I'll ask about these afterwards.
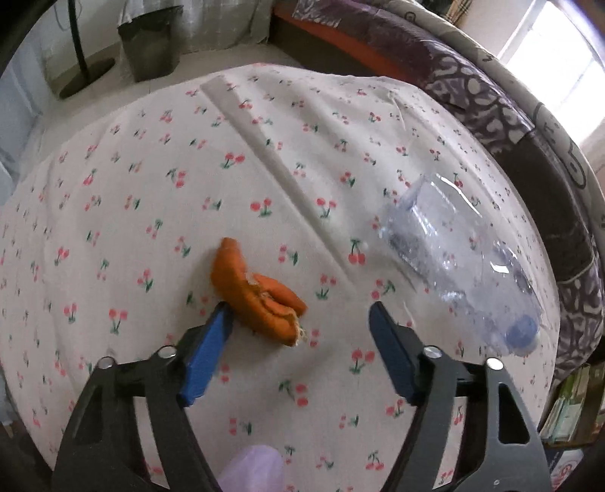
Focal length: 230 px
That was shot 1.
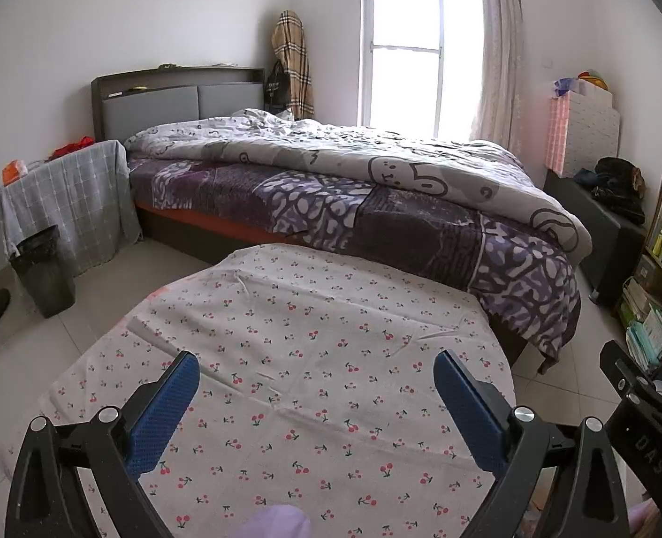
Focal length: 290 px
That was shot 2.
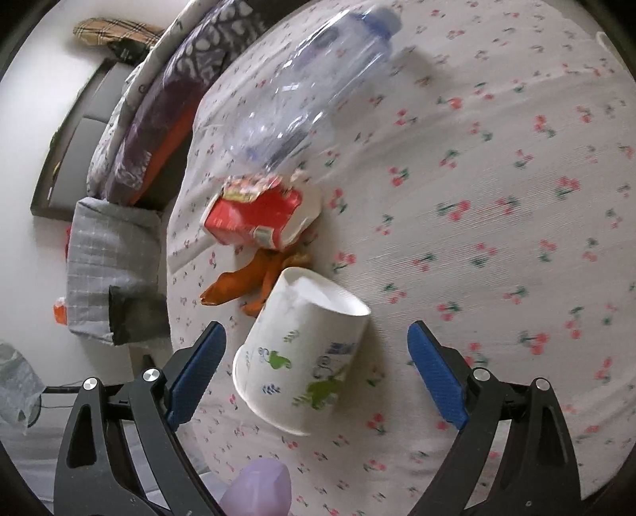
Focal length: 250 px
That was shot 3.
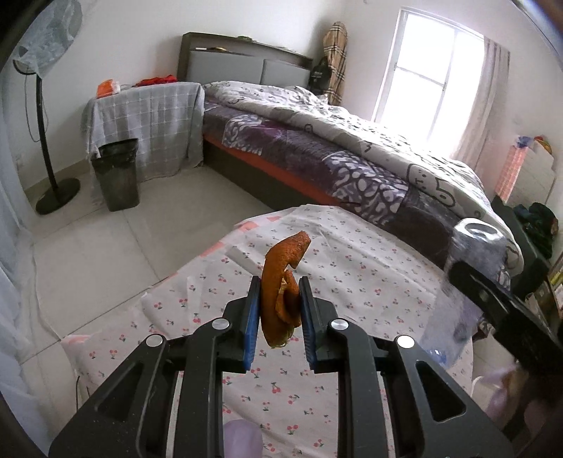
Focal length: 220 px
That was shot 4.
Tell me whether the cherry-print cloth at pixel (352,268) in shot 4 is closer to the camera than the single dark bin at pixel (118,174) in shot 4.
yes
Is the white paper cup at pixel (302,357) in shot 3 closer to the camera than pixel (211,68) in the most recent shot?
yes
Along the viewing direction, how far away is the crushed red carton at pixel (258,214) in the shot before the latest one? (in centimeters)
15.0
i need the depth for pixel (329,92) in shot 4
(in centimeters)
212.5
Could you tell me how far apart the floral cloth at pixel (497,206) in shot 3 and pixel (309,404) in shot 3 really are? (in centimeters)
13.9
